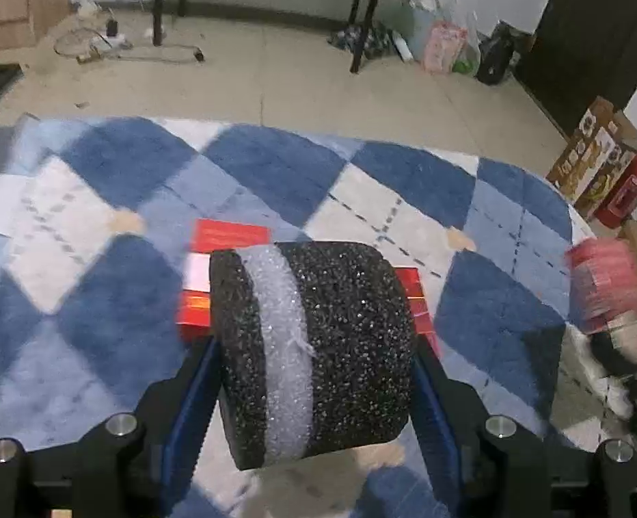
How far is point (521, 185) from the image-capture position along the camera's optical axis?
0.45 meters

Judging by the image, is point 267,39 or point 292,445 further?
point 267,39

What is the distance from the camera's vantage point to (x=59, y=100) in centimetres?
112.8

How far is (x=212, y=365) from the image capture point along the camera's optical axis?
0.10 meters

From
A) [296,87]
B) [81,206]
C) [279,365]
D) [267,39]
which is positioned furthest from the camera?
[267,39]

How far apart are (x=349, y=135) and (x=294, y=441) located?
130.1 centimetres

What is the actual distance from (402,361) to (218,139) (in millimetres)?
348

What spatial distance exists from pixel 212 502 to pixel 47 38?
6.354 ft

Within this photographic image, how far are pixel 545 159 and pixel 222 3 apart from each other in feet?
5.35

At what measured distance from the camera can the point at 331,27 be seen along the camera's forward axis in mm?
1846

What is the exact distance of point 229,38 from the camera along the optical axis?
1.59 m

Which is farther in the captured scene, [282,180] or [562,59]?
[562,59]

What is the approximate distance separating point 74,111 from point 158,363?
1.19 m

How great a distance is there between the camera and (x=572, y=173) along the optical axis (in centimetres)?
125.2

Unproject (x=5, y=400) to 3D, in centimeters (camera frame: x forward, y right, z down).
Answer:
(22.0, -21.4, 10.1)

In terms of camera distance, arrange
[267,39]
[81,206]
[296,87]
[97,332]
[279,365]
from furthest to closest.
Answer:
[267,39]
[296,87]
[81,206]
[97,332]
[279,365]

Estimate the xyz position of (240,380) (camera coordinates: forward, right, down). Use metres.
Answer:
(0.094, -0.018, 0.028)

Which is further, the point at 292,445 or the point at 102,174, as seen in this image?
the point at 102,174

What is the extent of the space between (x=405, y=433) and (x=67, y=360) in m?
0.24

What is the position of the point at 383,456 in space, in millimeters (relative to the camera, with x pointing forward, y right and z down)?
(257, 43, 131)

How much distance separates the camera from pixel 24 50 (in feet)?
4.21

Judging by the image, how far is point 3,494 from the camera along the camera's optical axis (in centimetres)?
4.8

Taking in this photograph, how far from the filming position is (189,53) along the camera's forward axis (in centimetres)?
145.5
